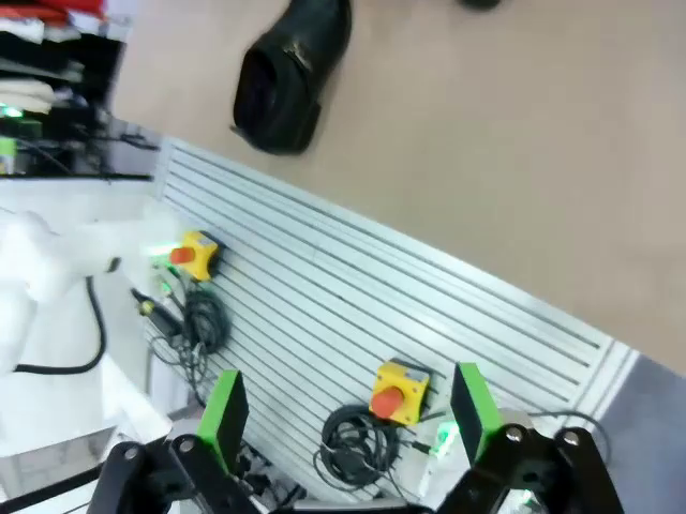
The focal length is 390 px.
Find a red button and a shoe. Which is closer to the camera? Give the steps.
Red button: at (389, 401), depth: about 51.9 cm
Shoe: at (289, 64), depth: about 39.7 cm
Depths: 39.7 < 51.9
Answer: shoe
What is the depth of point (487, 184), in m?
0.380
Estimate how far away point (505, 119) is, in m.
0.360
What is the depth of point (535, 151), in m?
0.349
